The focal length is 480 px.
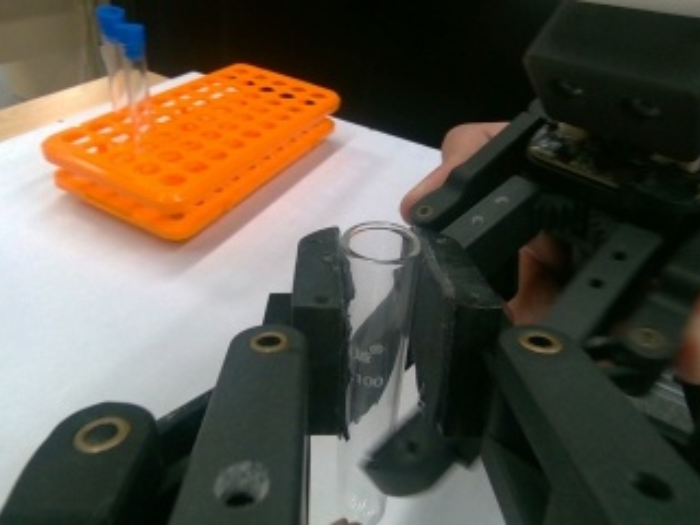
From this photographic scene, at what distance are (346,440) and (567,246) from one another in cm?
11.2

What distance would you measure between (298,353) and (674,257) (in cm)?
9.5

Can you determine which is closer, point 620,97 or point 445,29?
point 620,97

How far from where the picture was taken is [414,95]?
104.4 cm

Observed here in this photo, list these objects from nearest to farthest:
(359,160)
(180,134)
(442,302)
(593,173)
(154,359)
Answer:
1. (442,302)
2. (593,173)
3. (154,359)
4. (180,134)
5. (359,160)

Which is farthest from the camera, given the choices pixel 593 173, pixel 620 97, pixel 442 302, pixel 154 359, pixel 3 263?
pixel 3 263

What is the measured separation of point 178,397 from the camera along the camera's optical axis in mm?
239

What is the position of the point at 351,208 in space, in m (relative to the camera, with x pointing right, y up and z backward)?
(0.000, 0.044, -0.395)

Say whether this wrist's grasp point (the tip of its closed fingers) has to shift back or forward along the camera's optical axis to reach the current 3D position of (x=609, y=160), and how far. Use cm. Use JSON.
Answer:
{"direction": "forward", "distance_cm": 2.4}

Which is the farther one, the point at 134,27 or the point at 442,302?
the point at 134,27

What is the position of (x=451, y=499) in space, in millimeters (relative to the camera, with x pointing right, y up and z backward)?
(47, -110, -222)

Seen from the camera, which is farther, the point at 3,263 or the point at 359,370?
the point at 3,263

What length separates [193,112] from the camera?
38.8 centimetres

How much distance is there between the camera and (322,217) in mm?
380

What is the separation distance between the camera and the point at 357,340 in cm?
9.5

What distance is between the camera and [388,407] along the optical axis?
100 mm

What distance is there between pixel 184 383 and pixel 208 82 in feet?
1.02

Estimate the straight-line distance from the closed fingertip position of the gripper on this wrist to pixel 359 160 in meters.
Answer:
0.36

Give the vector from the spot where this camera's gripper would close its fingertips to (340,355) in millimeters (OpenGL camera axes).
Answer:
(-6, -14, 29)

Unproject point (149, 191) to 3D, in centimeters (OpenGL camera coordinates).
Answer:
(-12.7, 4.5, -29.4)

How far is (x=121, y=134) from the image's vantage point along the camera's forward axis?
0.35 meters

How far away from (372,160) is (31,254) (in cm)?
29.9

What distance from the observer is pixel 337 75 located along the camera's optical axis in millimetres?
1137

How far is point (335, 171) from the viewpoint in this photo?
0.44 meters

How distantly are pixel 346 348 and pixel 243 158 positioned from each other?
28.4 cm

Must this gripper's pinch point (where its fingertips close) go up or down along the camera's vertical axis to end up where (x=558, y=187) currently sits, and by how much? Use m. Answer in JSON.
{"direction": "up", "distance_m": 0.024}

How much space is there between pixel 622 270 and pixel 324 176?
333mm
